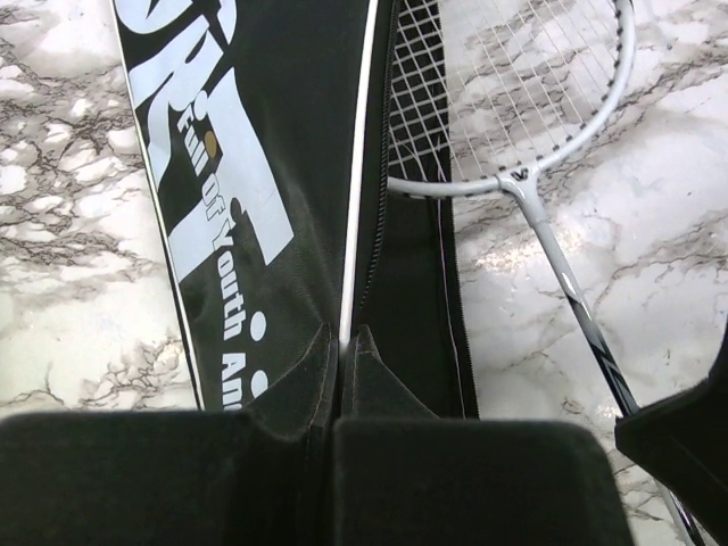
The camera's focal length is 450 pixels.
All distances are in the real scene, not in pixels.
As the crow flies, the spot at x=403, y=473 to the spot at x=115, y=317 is 308 mm.
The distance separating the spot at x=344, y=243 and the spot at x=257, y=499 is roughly 111 mm.
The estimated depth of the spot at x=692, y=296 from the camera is 283 mm.
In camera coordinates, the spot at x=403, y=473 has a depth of 31 mm.
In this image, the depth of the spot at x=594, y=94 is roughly 304 mm.
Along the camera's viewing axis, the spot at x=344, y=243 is 149 mm out.
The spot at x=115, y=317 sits 289 mm from the camera.
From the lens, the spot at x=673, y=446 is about 155 mm away.
